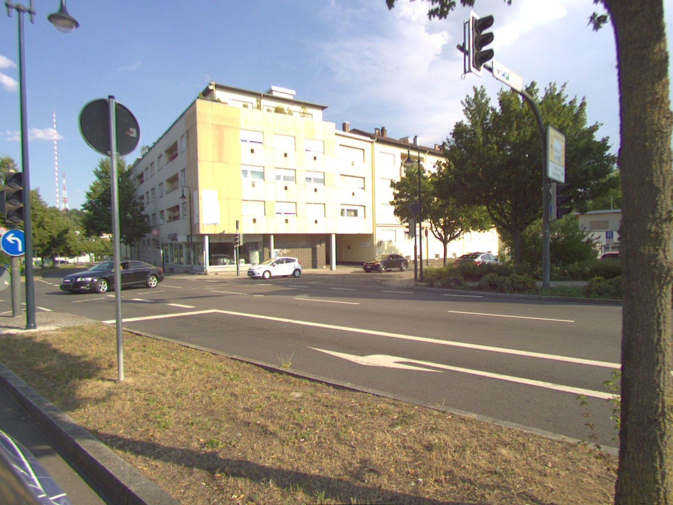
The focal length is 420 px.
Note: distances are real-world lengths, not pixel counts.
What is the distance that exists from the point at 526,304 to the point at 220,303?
9.42m

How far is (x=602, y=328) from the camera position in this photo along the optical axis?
7833mm

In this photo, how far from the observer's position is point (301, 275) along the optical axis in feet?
98.9

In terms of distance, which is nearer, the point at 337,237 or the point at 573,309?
the point at 573,309

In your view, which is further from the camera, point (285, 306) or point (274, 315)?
point (285, 306)

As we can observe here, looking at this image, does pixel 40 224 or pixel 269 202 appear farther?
pixel 40 224

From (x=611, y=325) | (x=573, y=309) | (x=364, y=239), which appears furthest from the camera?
(x=364, y=239)

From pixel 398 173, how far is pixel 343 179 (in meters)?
8.03

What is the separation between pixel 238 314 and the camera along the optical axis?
11.0 m

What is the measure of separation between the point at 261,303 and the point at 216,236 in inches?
879

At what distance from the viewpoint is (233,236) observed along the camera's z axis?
35.4 meters

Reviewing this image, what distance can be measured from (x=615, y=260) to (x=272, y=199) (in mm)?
25971

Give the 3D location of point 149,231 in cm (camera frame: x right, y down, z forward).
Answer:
(-1954, -210, 4479)

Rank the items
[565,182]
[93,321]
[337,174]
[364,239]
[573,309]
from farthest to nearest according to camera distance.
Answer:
[364,239] > [337,174] > [565,182] > [573,309] > [93,321]

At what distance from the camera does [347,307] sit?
475 inches

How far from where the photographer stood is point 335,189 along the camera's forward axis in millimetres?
38673

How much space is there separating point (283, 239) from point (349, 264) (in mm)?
9911

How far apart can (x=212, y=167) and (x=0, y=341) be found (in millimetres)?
26790

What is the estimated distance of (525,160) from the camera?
17.3 m

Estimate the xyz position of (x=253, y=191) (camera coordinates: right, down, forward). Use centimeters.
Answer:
(-672, -481, 3441)

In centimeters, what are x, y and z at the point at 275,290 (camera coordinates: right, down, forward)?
(-279, 168, 1945)

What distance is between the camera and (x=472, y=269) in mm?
18797

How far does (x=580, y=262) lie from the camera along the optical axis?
16939 mm
